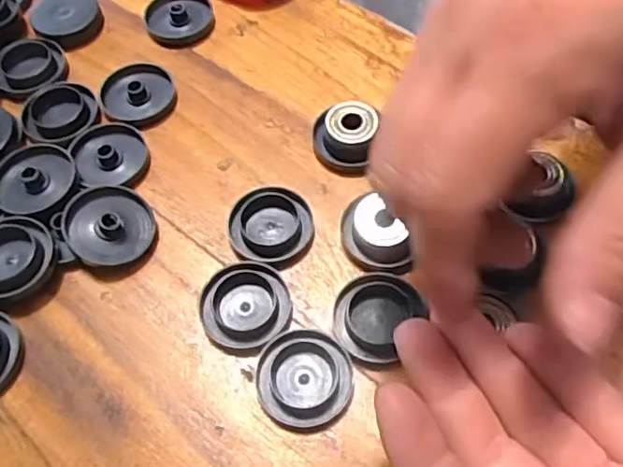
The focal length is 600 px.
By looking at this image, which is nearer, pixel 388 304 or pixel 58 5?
pixel 388 304

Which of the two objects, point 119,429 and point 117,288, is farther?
point 117,288

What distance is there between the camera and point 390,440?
0.505ft

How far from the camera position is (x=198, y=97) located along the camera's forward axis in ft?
0.892

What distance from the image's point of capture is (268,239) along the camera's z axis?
0.231 metres

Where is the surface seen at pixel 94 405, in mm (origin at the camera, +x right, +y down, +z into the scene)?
(-74, 59, 205)

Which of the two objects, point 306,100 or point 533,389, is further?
point 306,100

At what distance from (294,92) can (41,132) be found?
0.111m

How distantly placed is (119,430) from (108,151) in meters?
0.114

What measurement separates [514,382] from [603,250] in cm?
5.6

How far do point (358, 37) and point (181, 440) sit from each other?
0.647 ft

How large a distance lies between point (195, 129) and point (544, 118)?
0.177m

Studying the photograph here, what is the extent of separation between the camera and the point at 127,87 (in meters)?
0.269

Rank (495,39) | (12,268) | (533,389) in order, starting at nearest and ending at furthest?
(495,39) < (533,389) < (12,268)

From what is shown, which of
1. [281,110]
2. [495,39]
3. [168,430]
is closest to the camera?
[495,39]

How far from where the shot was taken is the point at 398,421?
15.7 centimetres

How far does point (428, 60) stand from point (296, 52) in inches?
6.10

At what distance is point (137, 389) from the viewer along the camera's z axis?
0.680 feet

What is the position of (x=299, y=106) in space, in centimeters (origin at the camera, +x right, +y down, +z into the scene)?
(-0.5, -5.7, 26.8)

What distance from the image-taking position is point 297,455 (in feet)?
0.636

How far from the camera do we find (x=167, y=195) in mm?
246

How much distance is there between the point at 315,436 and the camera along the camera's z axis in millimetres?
197

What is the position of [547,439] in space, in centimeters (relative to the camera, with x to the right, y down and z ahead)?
(6.5, 5.7, 16.4)
